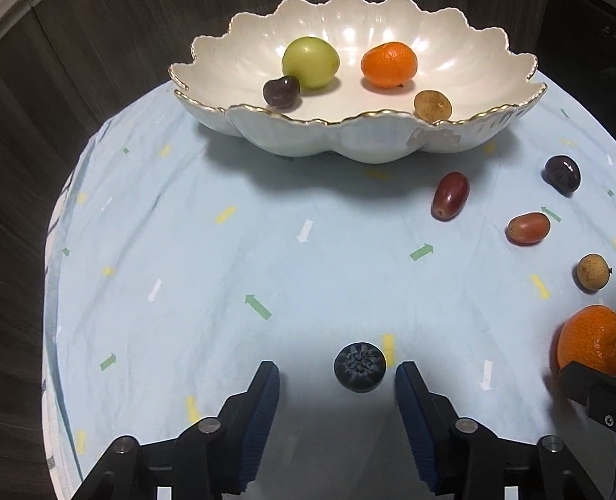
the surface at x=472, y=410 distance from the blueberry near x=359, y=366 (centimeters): 5.7
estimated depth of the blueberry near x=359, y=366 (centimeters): 11.8
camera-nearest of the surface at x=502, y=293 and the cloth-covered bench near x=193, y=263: surface at x=502, y=293
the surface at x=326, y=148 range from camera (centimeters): 15.7
